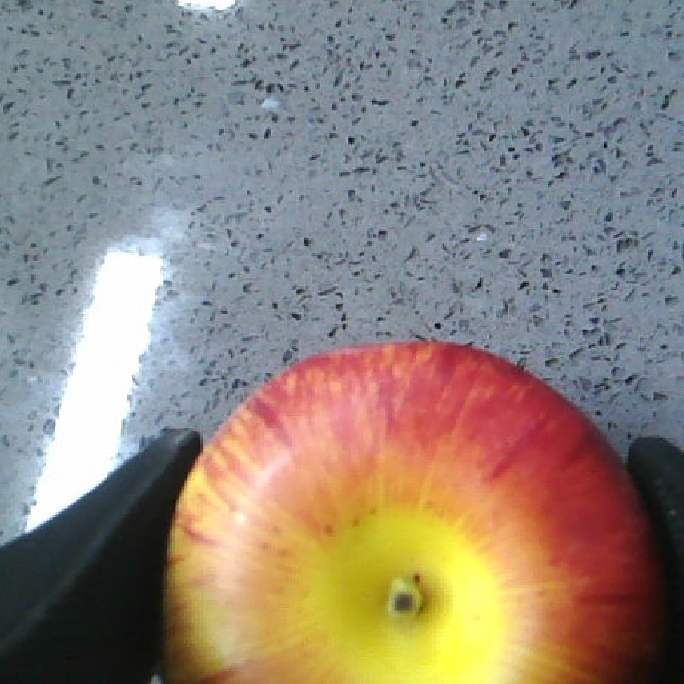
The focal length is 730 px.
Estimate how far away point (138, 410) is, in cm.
16.6
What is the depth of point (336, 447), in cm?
8.9
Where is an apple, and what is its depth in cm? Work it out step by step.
Pixel: (406, 514)
Edge pixels: (176, 513), (644, 513)
Size in the image = 644 − 176 = 468 px
Real size ≈ 5.9 cm
Distance = focal length × real size / size in the image = 730 × 5.9 / 468 = 9.2 cm
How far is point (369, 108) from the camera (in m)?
0.185
